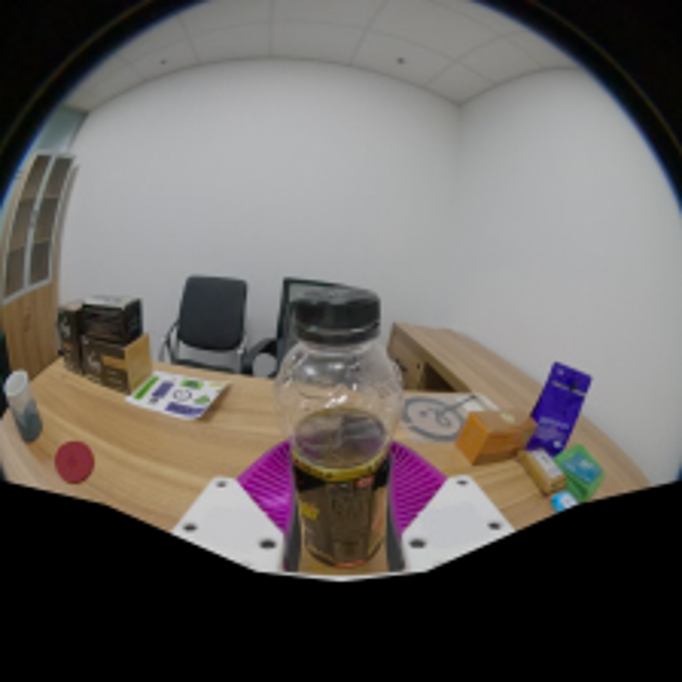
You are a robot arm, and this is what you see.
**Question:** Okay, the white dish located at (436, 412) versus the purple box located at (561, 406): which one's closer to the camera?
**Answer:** purple box

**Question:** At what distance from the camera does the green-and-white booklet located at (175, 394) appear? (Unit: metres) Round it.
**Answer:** 0.4

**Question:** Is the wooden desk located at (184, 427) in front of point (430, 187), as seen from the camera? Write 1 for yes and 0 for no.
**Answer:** 1

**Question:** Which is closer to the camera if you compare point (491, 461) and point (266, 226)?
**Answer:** point (491, 461)

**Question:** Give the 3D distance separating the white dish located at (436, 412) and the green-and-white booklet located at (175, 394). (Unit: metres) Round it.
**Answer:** 0.6

